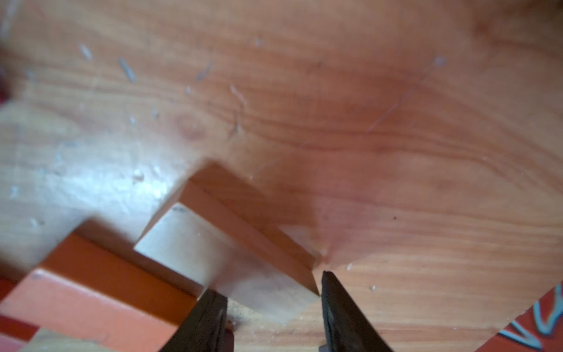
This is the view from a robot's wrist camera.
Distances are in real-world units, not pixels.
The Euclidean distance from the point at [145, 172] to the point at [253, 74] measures 0.048 meters.
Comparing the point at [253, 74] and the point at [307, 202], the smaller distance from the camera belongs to the point at [253, 74].
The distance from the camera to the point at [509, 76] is 0.072 meters.
